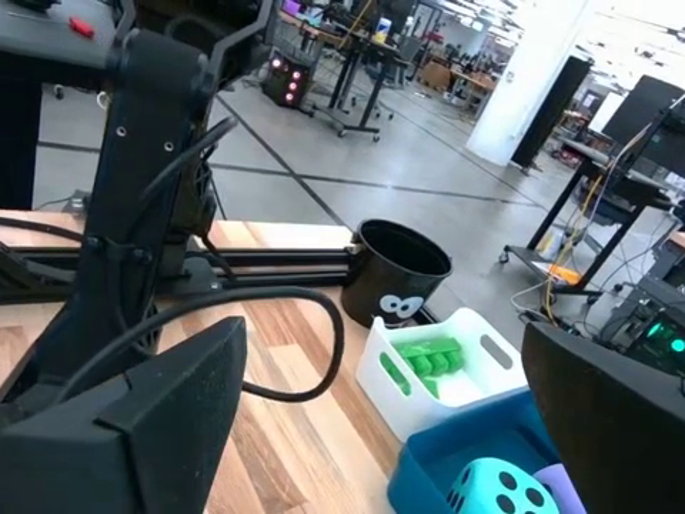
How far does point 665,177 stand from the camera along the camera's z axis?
2971mm

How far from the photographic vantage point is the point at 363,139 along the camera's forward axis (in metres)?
5.301

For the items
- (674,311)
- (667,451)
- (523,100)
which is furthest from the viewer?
(523,100)

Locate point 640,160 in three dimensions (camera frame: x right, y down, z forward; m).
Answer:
(1.889, -0.612, 2.923)

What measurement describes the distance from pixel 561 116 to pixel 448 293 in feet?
13.188

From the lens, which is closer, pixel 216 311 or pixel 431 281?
pixel 216 311

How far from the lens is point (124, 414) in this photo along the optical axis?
61 mm

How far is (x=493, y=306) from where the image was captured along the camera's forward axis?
2.957m

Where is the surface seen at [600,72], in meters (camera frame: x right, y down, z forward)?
(3.000, -2.153, 5.363)

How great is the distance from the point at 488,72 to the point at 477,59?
0.225m

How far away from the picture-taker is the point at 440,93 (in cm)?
643.1

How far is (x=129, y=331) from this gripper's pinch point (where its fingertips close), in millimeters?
200

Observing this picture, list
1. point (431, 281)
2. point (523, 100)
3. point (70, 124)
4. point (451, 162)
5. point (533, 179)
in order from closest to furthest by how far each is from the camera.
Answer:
point (431, 281), point (70, 124), point (523, 100), point (451, 162), point (533, 179)

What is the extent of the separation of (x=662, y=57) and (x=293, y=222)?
4.501 meters

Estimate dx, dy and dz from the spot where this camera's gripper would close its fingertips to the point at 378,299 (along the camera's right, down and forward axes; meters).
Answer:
(0.039, 0.039, 0.527)

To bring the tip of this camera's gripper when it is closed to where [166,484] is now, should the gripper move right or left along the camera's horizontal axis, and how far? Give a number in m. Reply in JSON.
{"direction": "left", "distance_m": 0.037}

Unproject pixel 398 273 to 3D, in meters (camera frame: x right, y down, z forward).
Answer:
(0.073, 0.021, 0.606)

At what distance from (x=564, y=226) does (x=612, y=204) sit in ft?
1.957

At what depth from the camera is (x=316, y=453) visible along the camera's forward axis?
45.2 centimetres

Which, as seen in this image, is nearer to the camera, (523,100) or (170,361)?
(170,361)

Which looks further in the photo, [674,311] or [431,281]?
[674,311]

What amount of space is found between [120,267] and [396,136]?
594.3 cm

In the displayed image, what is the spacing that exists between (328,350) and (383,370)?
3.70 inches

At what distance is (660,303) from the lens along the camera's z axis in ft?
8.547

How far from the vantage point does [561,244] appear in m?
3.761

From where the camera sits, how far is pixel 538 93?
17.612 ft

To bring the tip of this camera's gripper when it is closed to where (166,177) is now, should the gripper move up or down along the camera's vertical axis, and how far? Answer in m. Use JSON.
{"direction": "up", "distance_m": 0.060}
